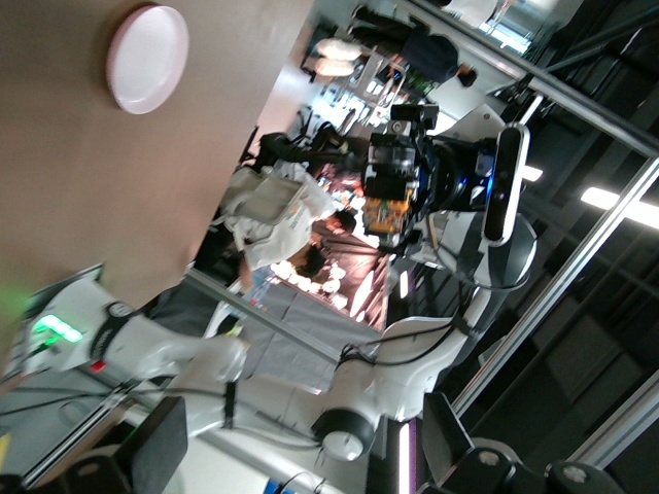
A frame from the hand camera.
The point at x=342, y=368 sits 76 cm from the camera.
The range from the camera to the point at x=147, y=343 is 81 cm.
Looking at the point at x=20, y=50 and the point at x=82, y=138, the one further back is the point at x=82, y=138.
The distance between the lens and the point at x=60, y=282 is 80 cm.
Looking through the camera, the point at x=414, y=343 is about 72 cm away.
